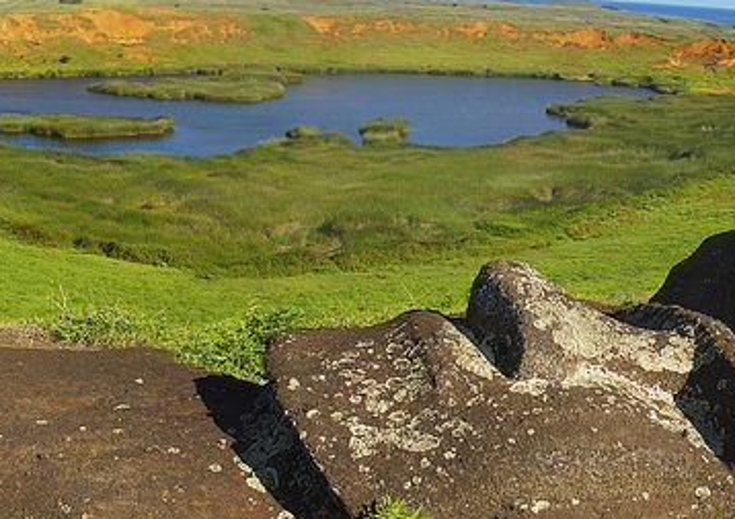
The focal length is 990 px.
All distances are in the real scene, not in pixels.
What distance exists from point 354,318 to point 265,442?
59.3 feet

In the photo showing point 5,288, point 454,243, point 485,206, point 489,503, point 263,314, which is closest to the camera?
point 489,503

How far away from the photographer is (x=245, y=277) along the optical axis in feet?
161

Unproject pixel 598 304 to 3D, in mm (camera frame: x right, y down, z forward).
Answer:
(4438, 875, 19532)

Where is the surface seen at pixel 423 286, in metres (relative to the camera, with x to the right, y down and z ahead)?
(2.48, 1.19, 44.36)

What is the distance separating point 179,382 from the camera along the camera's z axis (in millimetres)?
14162

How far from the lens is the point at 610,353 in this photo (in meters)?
12.7

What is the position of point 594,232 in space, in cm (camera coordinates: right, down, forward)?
(1364, -160, 6112)

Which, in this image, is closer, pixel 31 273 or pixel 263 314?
pixel 263 314

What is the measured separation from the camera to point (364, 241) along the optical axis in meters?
58.1

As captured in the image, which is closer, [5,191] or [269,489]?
[269,489]

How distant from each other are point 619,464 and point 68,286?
35.0 m

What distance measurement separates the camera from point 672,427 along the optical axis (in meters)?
11.7

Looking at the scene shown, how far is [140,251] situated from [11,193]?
58.2 ft

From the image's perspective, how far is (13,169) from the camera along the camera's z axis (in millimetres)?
74192

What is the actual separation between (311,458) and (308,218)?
169ft

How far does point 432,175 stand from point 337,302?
127 ft

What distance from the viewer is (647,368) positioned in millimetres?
12666

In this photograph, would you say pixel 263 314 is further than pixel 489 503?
Yes

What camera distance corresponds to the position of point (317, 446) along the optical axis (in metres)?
11.3

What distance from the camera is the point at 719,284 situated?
722 inches

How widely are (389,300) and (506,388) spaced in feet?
94.8

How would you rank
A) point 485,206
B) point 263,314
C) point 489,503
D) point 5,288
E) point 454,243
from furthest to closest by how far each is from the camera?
point 485,206 → point 454,243 → point 5,288 → point 263,314 → point 489,503
